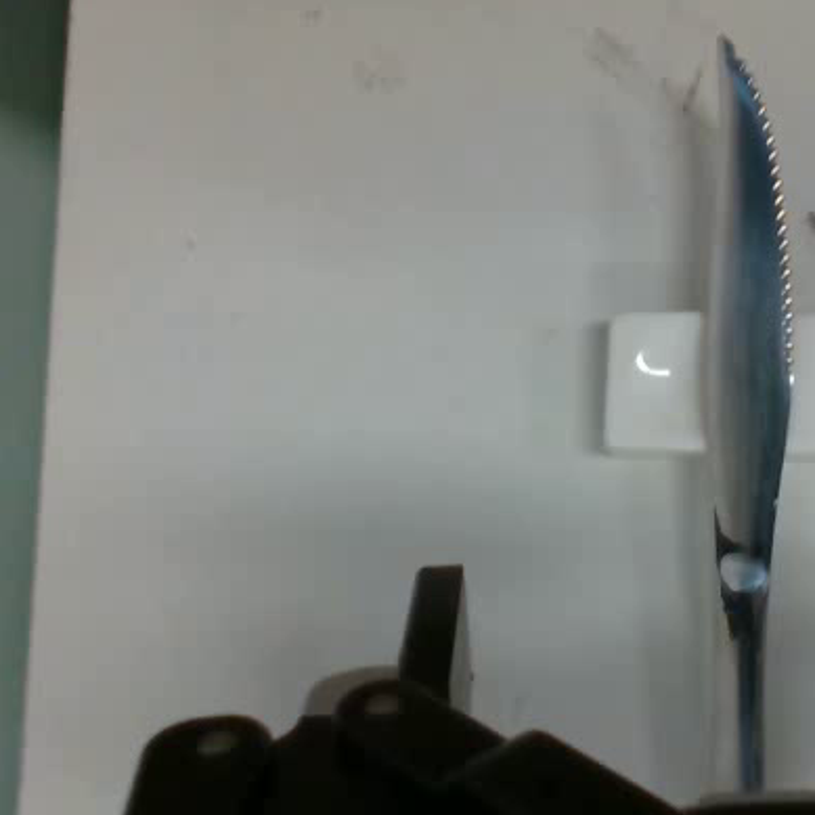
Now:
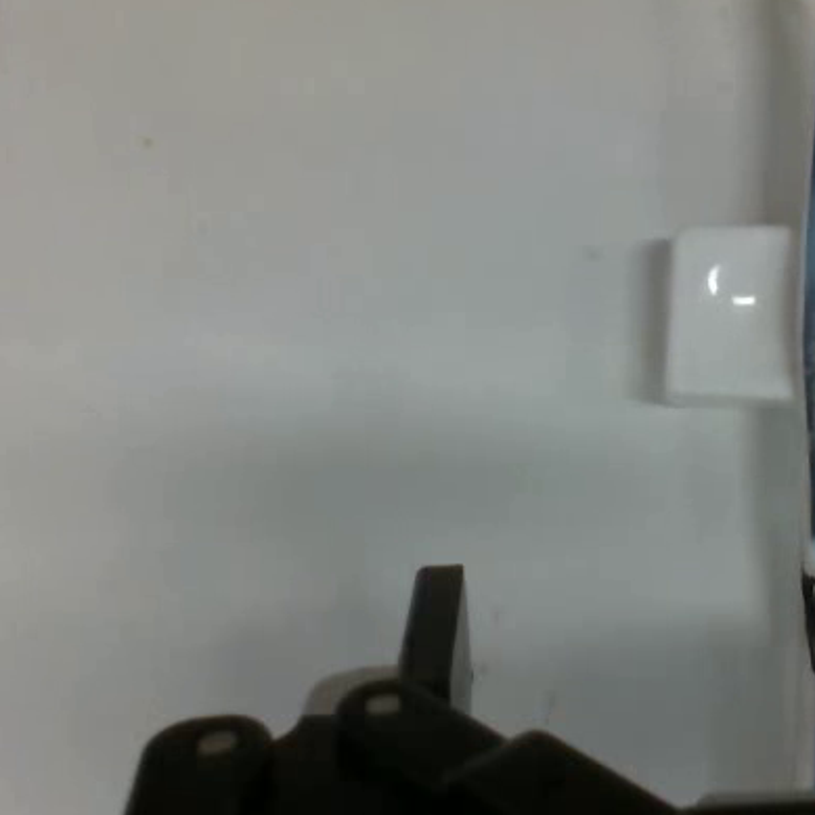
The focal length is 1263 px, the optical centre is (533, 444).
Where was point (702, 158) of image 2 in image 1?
[637, 256]
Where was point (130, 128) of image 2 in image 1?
[172, 234]
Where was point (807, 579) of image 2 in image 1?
[727, 599]
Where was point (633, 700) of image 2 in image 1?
[584, 702]
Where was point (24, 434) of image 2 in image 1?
[81, 486]
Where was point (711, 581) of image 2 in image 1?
[647, 602]
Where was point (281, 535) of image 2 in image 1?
[294, 568]
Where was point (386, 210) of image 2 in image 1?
[381, 299]
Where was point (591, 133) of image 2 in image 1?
[547, 236]
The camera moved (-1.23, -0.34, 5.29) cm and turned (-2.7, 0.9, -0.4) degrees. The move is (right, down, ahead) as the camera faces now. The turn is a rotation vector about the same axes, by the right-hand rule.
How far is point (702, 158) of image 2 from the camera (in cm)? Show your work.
Same point in image 1: (637, 256)
Lens distortion: small
With the camera's turn undone = (637, 256) rotated by (2.7, -0.9, 0.4) degrees = (619, 196)
Parallax in x = 619 - 702 = -83 px
Pixels from centre = 619 - 533 = 86 px
Depth = (focal length * move right - pixels from centre * move ahead) / parallax = (1263 * (-1.23) - 86 * 5.29) / (-83) = (-1553.49 - 454.94) / (-83) = -2008.43 / (-83) = 24.2 cm
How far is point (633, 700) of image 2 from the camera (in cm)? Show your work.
Same point in image 1: (584, 702)
Lens distortion: small
With the camera's turn undone = (584, 702) rotated by (2.7, -0.9, 0.4) degrees = (562, 641)
Parallax in x = 562 - 633 = -71 px
Pixels from centre = 562 - 533 = 29 px
Depth = (focal length * move right - pixels from centre * move ahead) / parallax = (1263 * (-1.23) - 29 * 5.29) / (-71) = (-1553.49 - 153.41) / (-71) = -1706.9 / (-71) = 24.0 cm
